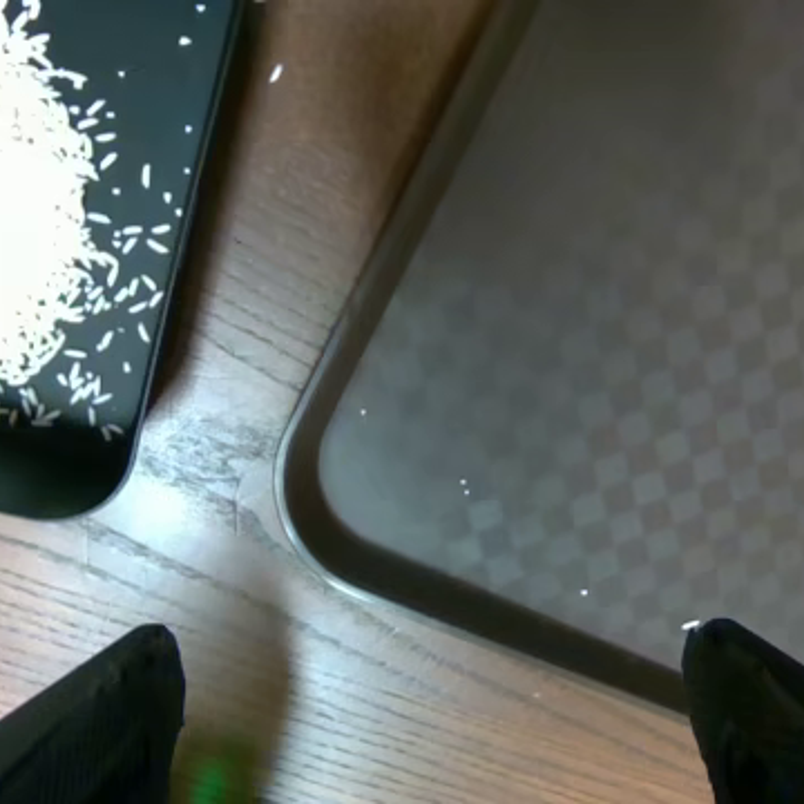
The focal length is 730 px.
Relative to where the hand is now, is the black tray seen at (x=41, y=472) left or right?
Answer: Left.
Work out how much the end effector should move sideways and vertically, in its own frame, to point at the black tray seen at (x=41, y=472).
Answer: Left by 12.8 cm and down by 5.1 cm.
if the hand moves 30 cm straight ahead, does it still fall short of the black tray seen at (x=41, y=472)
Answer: No.
